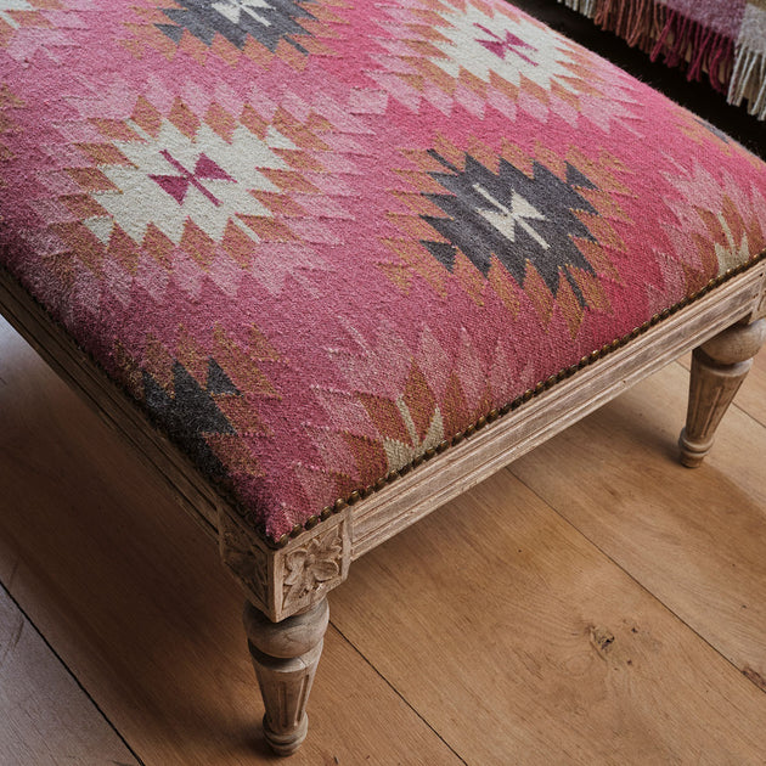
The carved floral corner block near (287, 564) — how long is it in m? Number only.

0.093

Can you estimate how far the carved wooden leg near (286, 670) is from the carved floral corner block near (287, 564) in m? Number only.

0.121

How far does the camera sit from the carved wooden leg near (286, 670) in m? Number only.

1.211

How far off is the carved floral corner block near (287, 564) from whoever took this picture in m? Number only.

1.133

